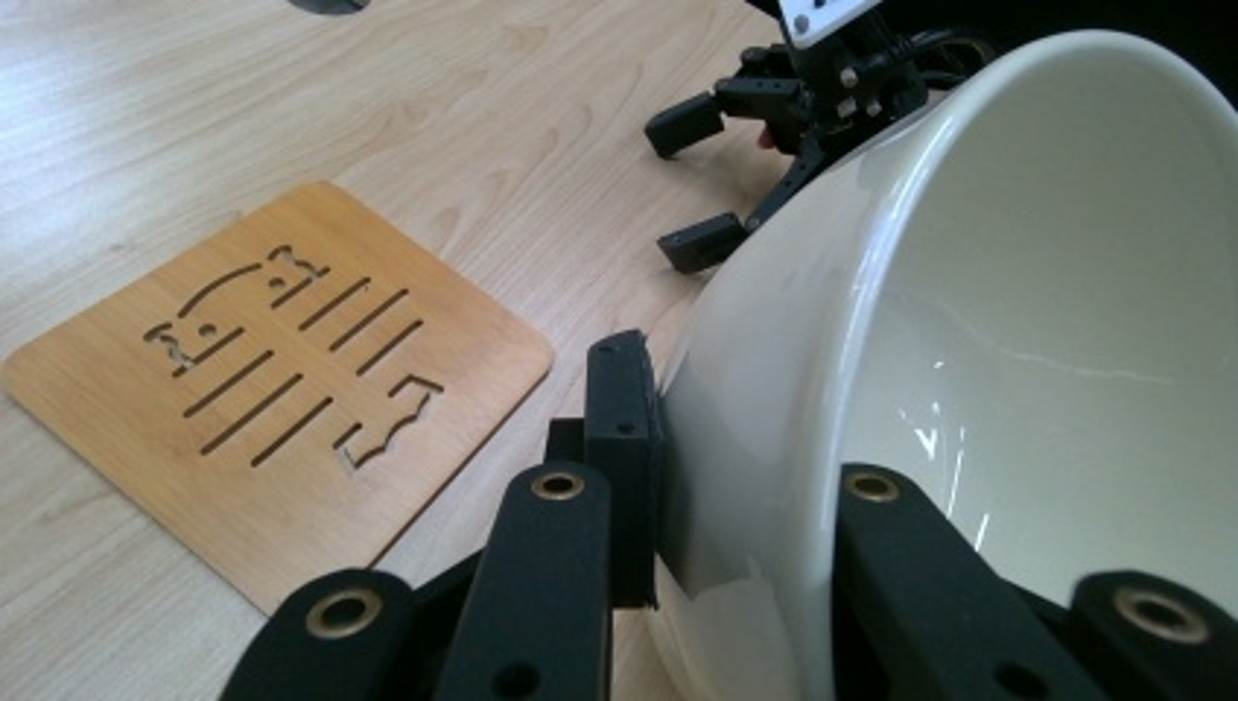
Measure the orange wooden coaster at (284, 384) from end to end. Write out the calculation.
True span ≈ 13.9 cm
Opposite edges: (151, 512), (395, 232)
Span in pixels = sqrt((395 - 151)^2 + (512 - 232)^2) = 371 px
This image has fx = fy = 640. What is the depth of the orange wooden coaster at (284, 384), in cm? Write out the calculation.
Depth = focal length * true span / span in pixels = 640 * 13.9 / 371 = 24.0 cm
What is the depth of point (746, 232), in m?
0.284
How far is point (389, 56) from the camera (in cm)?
34.9
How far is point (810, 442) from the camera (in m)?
0.060
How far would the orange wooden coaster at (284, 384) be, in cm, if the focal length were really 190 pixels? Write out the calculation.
Depth = focal length * true span / span in pixels = 190 * 13.9 / 371 = 7.1 cm
